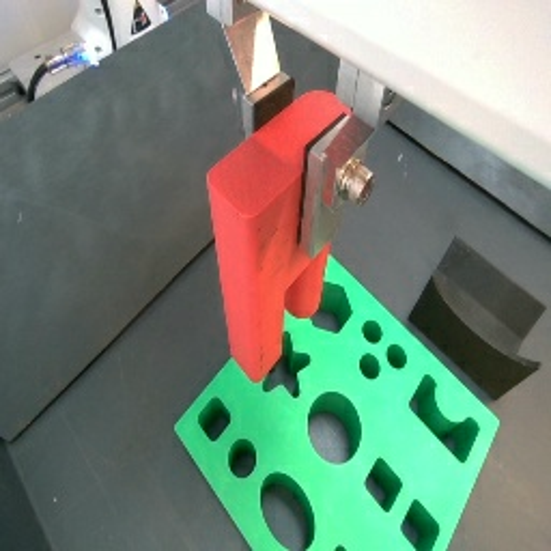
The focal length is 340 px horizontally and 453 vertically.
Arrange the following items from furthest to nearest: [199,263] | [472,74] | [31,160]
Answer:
[199,263], [31,160], [472,74]

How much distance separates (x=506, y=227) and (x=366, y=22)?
0.547 metres

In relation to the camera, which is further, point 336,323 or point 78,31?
point 78,31

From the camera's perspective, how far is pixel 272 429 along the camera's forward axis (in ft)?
1.071

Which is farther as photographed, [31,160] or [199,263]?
[199,263]

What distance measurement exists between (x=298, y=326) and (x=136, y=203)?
22.3 centimetres

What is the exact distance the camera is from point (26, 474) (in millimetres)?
351

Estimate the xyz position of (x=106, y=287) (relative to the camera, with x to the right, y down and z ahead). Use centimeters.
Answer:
(-19.2, 0.8, 39.7)

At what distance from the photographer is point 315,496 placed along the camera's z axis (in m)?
0.302

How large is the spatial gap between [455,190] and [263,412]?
1.366 ft

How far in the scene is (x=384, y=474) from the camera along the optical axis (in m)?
0.327

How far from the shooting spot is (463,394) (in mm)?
343

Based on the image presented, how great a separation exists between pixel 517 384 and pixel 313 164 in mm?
369

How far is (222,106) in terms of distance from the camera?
1.530 ft

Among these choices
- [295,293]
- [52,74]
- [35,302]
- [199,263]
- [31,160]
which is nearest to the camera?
[295,293]

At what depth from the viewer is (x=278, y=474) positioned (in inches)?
12.55

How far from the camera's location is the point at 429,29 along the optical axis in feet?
0.212

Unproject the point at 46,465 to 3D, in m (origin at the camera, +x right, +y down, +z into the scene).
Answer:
(-0.237, 0.150, 0.355)

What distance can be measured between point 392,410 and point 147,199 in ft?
1.093

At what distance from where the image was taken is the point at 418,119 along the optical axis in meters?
0.596

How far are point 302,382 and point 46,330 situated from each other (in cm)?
27.7

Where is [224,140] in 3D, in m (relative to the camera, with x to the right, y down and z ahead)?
(-0.062, -0.144, 0.473)

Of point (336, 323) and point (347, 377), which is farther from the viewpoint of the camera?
point (336, 323)
